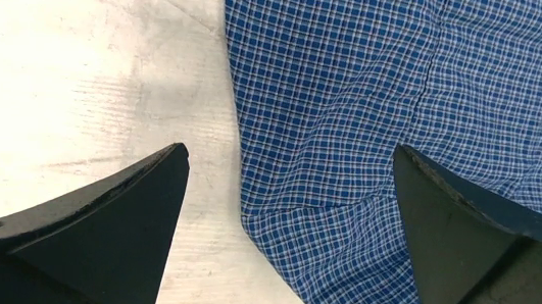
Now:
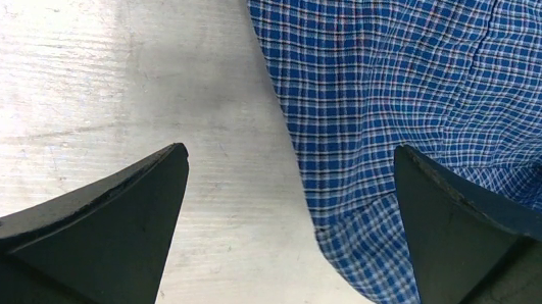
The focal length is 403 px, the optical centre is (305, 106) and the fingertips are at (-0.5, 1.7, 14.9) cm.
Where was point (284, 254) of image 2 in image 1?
[258, 280]
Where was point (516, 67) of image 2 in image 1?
[448, 118]
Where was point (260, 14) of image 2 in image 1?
[236, 65]
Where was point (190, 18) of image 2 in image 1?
[189, 73]
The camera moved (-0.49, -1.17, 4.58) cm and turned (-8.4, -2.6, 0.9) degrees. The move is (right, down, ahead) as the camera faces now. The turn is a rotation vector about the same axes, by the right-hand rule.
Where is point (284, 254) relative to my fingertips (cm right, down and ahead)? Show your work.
Same point in image 1: (258, 280)
Lens distortion: small
Corrected for the turn = (258, 280) rotated by (8.4, 2.6, -0.9) degrees = (280, 214)
Shift in y = 214 - 254 = -40 px
Pixels from centre = 214 - 106 = 108 px
Depth = (focal length * move down - pixels from centre * move ahead) / shift = (403 * (-1.17) - 108 * 4.58) / (-40) = (-471.51 - 494.64) / (-40) = -966.15 / (-40) = 24.2 cm
Right of the camera = (x - centre x) * depth / focal length = (284 - 305) * 24.2 / 403 = -1.3 cm
Down from the camera = (y - centre y) * depth / focal length = (254 - 106) * 24.2 / 403 = 8.9 cm
Offset = (right, down, depth) - fingertips = (-1.3, 8.9, 24.2) - (-0.5, 1.7, 14.9) = (-0.8, 7.2, 9.3) cm
Would the fingertips close on that exact spot? no
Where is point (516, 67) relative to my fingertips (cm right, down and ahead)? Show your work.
Same point in image 1: (448, 118)
Lens distortion: small
Corrected for the turn = (448, 118) rotated by (8.4, 2.6, -0.9) degrees = (470, 56)
Shift in x = 470 - 516 = -46 px
Pixels from centre = 470 - 305 = 165 px
Depth = (focal length * move right - pixels from centre * move ahead) / shift = (403 * (-0.49) - 165 * 4.58) / (-46) = (-197.47 - 755.7) / (-46) = -953.17 / (-46) = 20.7 cm
Right of the camera: about 11.0 cm
Down from the camera: about -2.0 cm
Offset = (right, down, depth) - fingertips = (11.0, -2.0, 20.7) - (-0.5, 1.7, 14.9) = (11.5, -3.7, 5.8) cm
Would the fingertips close on that exact spot? no
